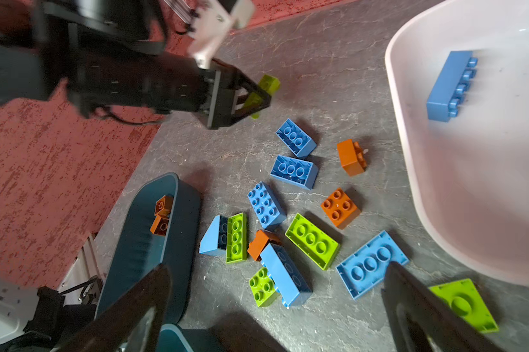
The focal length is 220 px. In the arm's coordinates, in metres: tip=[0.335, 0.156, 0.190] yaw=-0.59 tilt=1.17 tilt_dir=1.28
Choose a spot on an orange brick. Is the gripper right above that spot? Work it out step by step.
Orange brick: pixel (340, 208)
Spot straight below the gripper: (371, 297)
Error right in the image ~ -0.008 m
Error up in the image ~ 0.080 m
Image right, in the arm's axes = (cos(yaw), sin(yaw)) = (cos(-0.59), sin(-0.59)) = (0.831, -0.556)
Image up, in the arm's axes = (-sin(yaw), cos(yaw)) = (0.556, 0.831)
Move = error right * image right + error up * image up = -0.008 * (0.831, -0.556) + 0.080 * (0.556, 0.831) = (0.038, 0.071) m
Target = tip + move = (0.335, 0.156) + (0.038, 0.071) = (0.373, 0.227) m
Distance to move = sqrt(0.038**2 + 0.071**2) = 0.081 m
Lined up (within 0.02 m)? 0.081 >= 0.02, so no
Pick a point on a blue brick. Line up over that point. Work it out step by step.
Blue brick: pixel (446, 96)
Spot straight below the gripper: (371, 297)
Error right in the image ~ 0.122 m
Error up in the image ~ 0.155 m
Image right, in the arm's axes = (cos(yaw), sin(yaw)) = (cos(-0.59), sin(-0.59)) = (0.831, -0.556)
Image up, in the arm's axes = (-sin(yaw), cos(yaw)) = (0.556, 0.831)
Move = error right * image right + error up * image up = 0.122 * (0.831, -0.556) + 0.155 * (0.556, 0.831) = (0.188, 0.061) m
Target = tip + move = (0.335, 0.156) + (0.188, 0.061) = (0.523, 0.217) m
Distance to move = sqrt(0.188**2 + 0.061**2) = 0.198 m
Lined up before the move (within 0.02 m)? 0.198 >= 0.02, so no
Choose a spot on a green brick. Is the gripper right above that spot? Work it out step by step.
Green brick: pixel (306, 235)
Spot straight below the gripper: (371, 297)
Error right in the image ~ -0.058 m
Error up in the image ~ 0.062 m
Image right, in the arm's axes = (cos(yaw), sin(yaw)) = (cos(-0.59), sin(-0.59)) = (0.831, -0.556)
Image up, in the arm's axes = (-sin(yaw), cos(yaw)) = (0.556, 0.831)
Move = error right * image right + error up * image up = -0.058 * (0.831, -0.556) + 0.062 * (0.556, 0.831) = (-0.014, 0.084) m
Target = tip + move = (0.335, 0.156) + (-0.014, 0.084) = (0.321, 0.240) m
Distance to move = sqrt((-0.014)**2 + 0.084**2) = 0.085 m
Lined up (within 0.02 m)? 0.085 >= 0.02, so no
